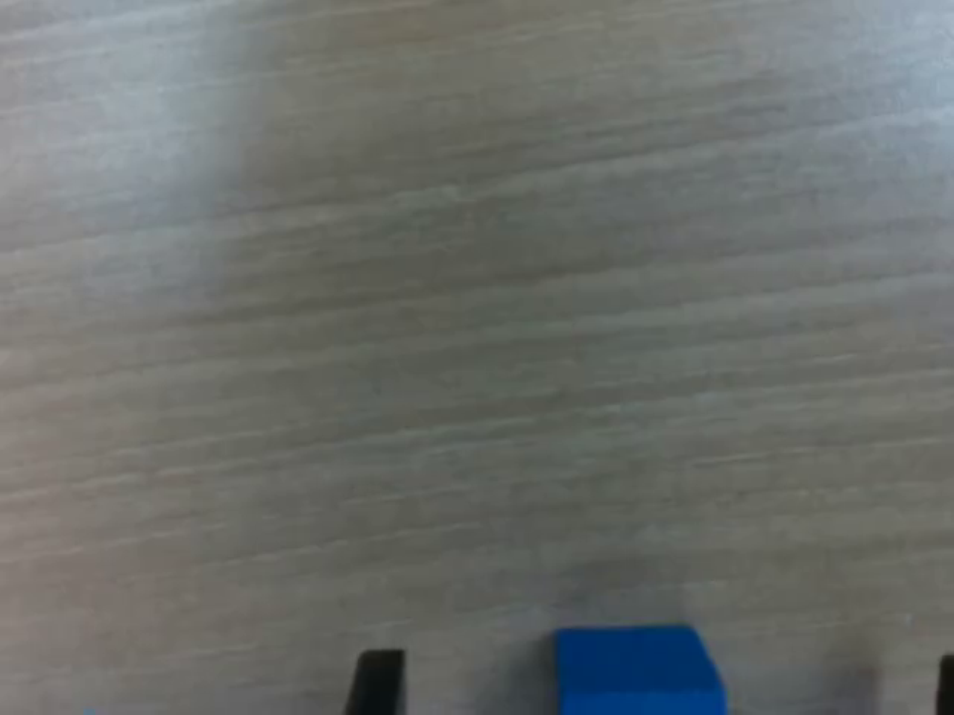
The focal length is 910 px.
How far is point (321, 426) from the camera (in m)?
0.163
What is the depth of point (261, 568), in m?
0.166
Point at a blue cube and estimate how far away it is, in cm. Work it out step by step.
Location: (614, 671)
Edge pixels: (558, 670), (716, 670)
Size in pixels = 716 - 558 = 158 px
True size ~ 2.5 cm
Distance from the camera = focal length * true size / size in pixels = 910 * 2.5 / 158 = 14.4 cm
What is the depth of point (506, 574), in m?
0.165
